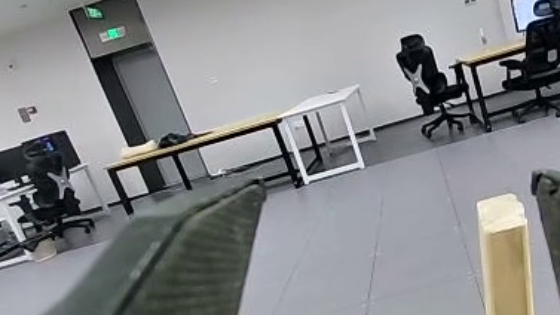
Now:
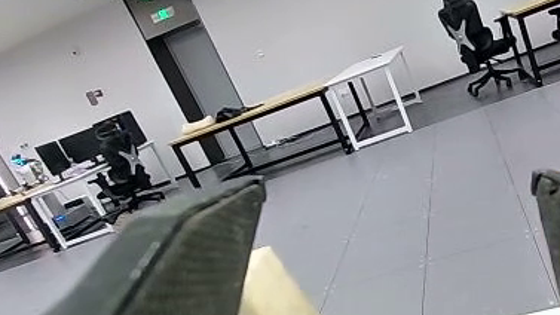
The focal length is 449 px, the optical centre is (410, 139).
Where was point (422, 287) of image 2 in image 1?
out of view
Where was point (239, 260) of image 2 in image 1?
on the gripper
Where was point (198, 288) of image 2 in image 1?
on the gripper
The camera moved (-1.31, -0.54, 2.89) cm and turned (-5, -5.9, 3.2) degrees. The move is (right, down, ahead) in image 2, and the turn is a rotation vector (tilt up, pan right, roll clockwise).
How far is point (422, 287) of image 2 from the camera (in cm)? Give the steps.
Match in image 1: out of view, so can't triangulate
Estimated depth ~ 158.9 cm
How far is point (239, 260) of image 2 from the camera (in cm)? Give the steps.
Match in image 1: it moves with the camera, so can't triangulate
Estimated depth ~ 8.9 cm
